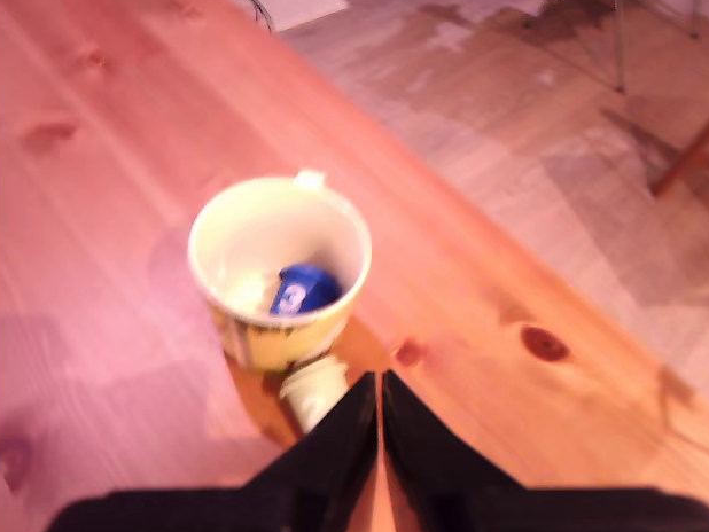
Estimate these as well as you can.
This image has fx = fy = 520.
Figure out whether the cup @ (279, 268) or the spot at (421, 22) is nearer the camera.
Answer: the cup @ (279, 268)
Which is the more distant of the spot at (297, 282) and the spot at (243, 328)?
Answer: the spot at (297, 282)
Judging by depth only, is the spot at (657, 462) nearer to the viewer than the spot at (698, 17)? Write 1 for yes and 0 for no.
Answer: 1
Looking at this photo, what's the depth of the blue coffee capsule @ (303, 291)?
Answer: 26.7 cm
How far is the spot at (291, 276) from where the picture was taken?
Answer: 27.2 cm
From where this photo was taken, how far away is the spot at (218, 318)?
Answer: 23.0 cm
